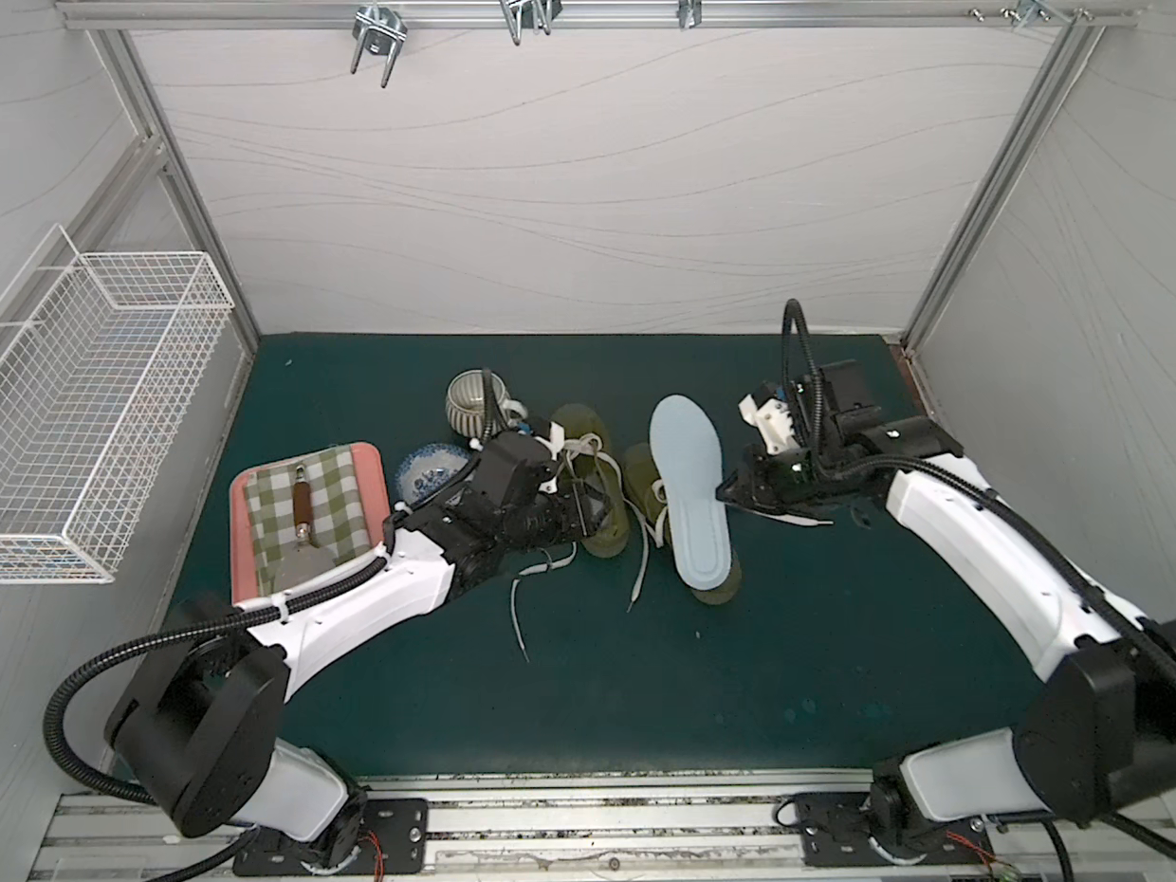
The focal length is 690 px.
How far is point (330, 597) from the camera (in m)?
0.499
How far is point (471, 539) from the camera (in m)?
0.639
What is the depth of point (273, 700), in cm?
42.7
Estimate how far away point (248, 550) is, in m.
0.973
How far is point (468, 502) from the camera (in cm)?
66.7
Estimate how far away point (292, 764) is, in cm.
55.6
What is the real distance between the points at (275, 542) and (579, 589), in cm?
43.4
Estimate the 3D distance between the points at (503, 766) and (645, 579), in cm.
29.0
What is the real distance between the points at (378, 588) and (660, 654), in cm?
46.9
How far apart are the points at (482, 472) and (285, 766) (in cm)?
28.5
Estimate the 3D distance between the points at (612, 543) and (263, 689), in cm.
57.1
